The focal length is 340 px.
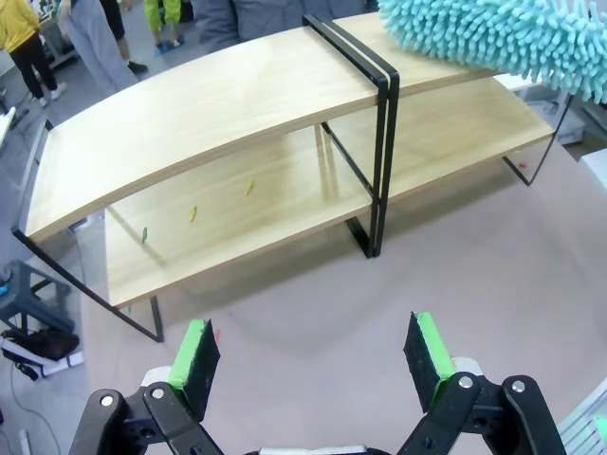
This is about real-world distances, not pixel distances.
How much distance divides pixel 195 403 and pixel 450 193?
658 millimetres

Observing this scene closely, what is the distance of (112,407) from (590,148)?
8.137ft

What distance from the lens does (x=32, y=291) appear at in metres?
1.413

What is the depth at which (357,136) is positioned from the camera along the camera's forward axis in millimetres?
547

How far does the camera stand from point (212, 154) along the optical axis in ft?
1.009

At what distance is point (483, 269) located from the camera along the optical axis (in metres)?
0.562

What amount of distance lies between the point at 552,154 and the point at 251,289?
77.0 cm

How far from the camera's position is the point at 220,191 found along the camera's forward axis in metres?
0.518

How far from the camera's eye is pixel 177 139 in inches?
12.50

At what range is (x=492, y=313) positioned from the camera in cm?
51.8

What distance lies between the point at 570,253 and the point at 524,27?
51.0 centimetres

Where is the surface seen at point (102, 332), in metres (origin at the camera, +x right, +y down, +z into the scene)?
(-0.392, 0.195, 0.575)

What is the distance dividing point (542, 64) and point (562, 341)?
47.3 centimetres

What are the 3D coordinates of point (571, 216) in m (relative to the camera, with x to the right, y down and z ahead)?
(0.584, -0.035, 0.589)

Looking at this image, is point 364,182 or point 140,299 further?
point 364,182

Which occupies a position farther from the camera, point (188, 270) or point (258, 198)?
point (258, 198)

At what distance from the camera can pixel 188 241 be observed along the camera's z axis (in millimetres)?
472

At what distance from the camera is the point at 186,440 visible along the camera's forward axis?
2.94 inches

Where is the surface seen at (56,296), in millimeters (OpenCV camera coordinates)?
(-1315, 339, 1482)

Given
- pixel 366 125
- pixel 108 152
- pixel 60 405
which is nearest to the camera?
pixel 108 152

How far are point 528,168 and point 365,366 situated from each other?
0.576m

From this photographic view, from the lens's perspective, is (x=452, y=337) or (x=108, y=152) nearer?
(x=108, y=152)

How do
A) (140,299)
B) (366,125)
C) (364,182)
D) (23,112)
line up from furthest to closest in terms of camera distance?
1. (23,112)
2. (366,125)
3. (364,182)
4. (140,299)
